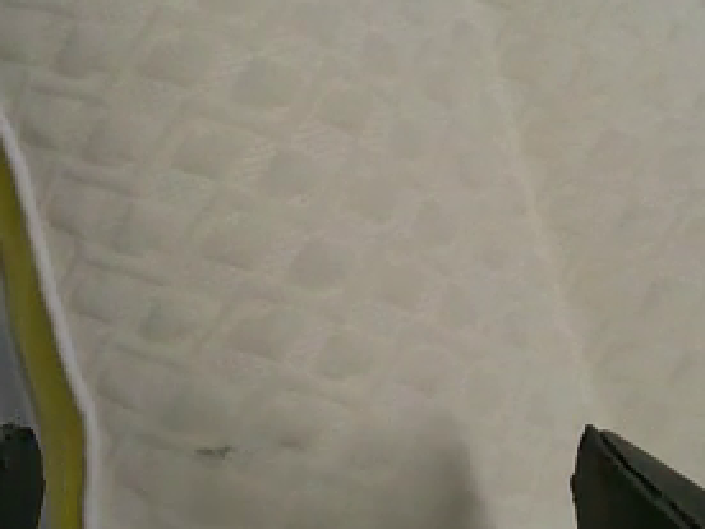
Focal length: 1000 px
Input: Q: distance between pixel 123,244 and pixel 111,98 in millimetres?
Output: About 24 mm
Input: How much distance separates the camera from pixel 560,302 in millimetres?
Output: About 195 mm
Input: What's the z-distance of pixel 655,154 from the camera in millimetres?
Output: About 207 mm
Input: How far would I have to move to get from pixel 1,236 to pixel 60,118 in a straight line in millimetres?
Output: About 30 mm
